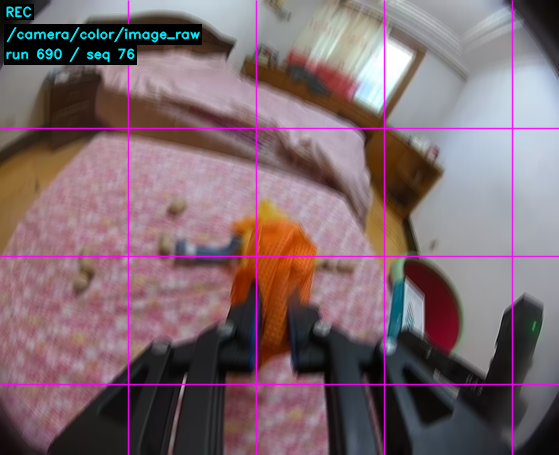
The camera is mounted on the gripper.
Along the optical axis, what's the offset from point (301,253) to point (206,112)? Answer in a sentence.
I'd say 673 mm.

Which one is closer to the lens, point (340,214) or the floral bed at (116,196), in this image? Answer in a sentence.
Pretty sure it's the floral bed at (116,196).

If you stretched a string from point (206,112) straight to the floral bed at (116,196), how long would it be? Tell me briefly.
About 752 mm.

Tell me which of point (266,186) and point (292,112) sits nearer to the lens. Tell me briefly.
Point (266,186).

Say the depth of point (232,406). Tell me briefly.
129 mm from the camera.

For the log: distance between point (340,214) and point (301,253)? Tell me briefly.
Best guess: 330 mm.

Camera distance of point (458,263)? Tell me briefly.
1082 mm, roughly.

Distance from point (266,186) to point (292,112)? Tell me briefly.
Best guess: 1231 mm.

